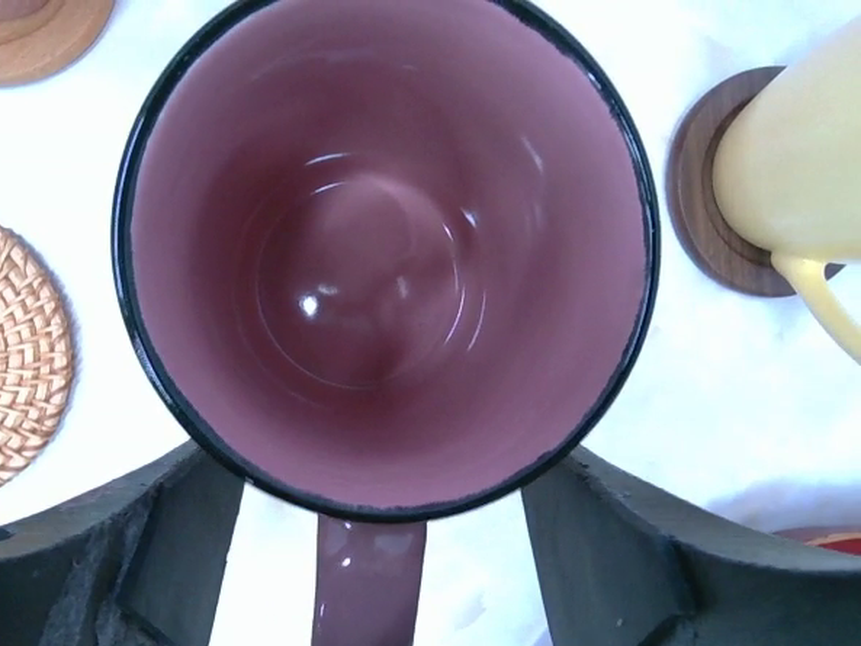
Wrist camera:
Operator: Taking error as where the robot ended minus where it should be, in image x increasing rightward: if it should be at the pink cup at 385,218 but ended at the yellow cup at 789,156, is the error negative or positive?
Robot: positive
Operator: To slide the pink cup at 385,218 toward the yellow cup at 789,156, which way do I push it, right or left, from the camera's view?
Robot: right
